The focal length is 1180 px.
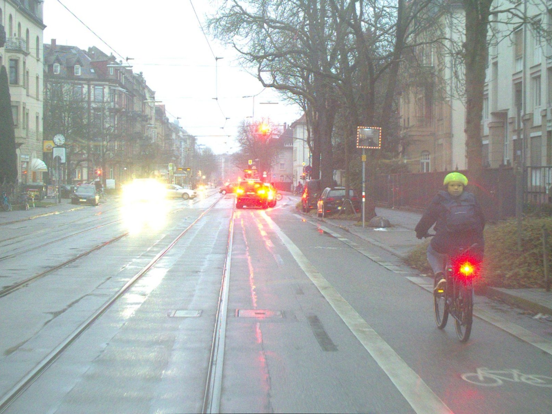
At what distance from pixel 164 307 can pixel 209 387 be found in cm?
545

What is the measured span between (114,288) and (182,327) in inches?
183

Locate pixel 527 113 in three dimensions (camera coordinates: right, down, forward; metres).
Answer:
(13.31, -4.92, 62.79)

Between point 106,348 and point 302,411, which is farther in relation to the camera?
point 106,348

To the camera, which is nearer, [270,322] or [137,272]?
[270,322]

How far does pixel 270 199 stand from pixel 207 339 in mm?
60238

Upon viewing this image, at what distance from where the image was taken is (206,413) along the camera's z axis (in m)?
8.01

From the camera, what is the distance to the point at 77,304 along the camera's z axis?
14802 millimetres

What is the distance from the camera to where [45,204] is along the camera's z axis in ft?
224

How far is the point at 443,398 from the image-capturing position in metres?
8.60

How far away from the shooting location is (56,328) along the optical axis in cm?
1240

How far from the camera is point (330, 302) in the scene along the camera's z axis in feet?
51.0

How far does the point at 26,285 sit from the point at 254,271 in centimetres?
430

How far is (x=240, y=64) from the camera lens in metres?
62.1

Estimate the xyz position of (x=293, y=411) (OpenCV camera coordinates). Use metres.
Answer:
(0.12, 1.38, 8.03)

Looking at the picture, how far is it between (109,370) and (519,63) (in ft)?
185

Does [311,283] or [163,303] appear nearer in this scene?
[163,303]

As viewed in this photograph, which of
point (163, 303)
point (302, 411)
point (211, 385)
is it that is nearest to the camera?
point (302, 411)

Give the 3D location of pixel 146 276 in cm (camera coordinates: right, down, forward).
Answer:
(-214, 113, 1943)

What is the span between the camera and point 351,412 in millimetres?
8123

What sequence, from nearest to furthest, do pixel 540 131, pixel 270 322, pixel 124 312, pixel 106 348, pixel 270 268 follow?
pixel 106 348
pixel 270 322
pixel 124 312
pixel 270 268
pixel 540 131

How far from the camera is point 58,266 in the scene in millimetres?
21363

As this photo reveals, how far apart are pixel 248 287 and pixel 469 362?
7.09m
